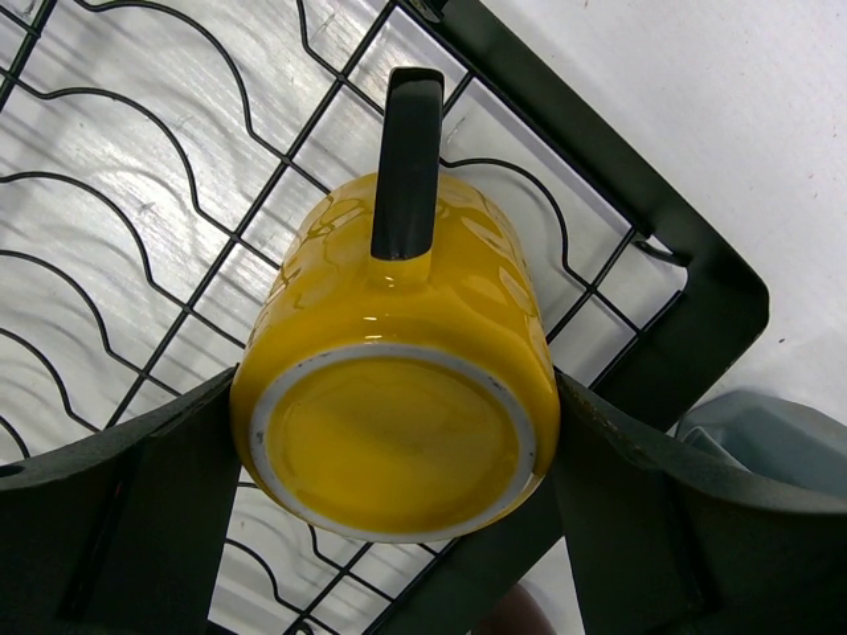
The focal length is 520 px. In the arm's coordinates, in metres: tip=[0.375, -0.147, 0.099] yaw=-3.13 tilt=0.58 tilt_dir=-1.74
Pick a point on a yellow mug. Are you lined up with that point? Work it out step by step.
Yellow mug: at (397, 398)
Where the gripper would land: (401, 382)
Gap right in the image: about -0.003 m
Gap up in the image: about 0.013 m (measured parallel to the ground, though from here the point appears below the landing spot)
Image right, in the arm's axes = (cos(yaw), sin(yaw)) = (cos(-3.13), sin(-3.13)) = (-1.000, -0.012)
Image up, in the arm's axes = (-sin(yaw), cos(yaw)) = (0.012, -1.000)
Move = gap right * image right + gap up * image up = -0.003 * (-1.000, -0.012) + 0.013 * (0.012, -1.000) = (0.003, -0.013) m
New position = tip + move = (0.375, -0.147) + (0.003, -0.013) = (0.378, -0.160) m
Distance to move = sqrt(0.003^2 + (-0.013)^2) = 0.013 m
Lined up (within 0.02 m)? 0.013 < 0.02, so yes
